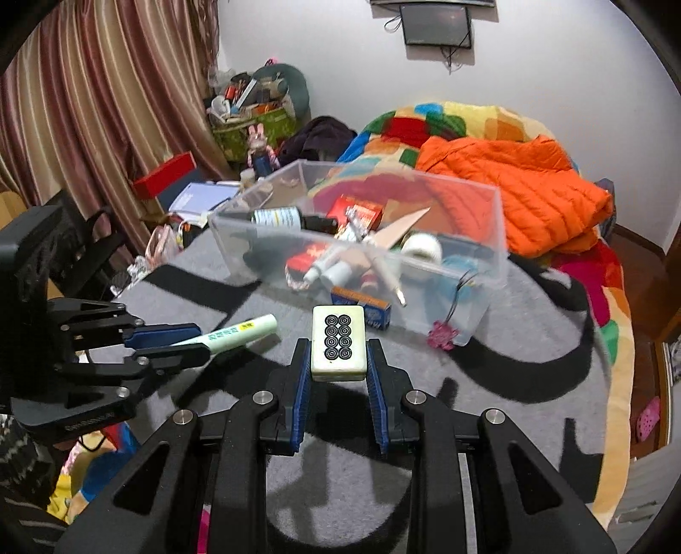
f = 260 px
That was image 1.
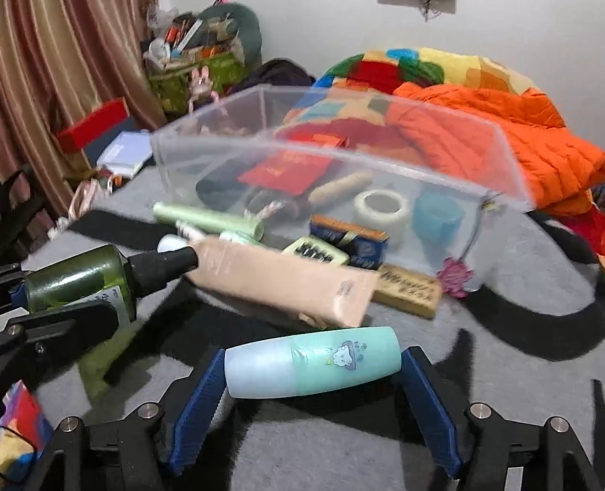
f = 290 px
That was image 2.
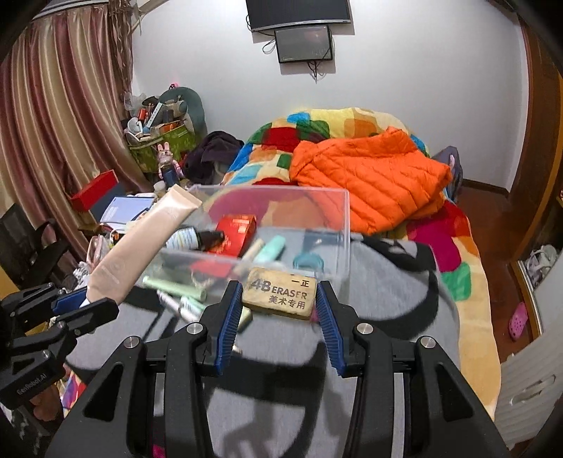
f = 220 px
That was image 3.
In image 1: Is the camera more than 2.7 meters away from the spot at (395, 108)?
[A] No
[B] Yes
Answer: [A]
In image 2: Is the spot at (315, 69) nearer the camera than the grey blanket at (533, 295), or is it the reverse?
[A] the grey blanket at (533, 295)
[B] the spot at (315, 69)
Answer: [A]
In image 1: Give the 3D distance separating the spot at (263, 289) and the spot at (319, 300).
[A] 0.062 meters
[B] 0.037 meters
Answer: [A]
